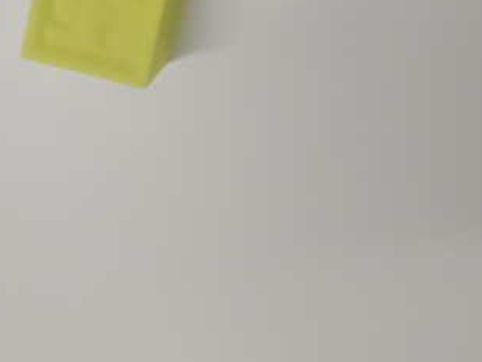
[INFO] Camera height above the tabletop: 38 centimetres
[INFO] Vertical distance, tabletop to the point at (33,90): 0 centimetres
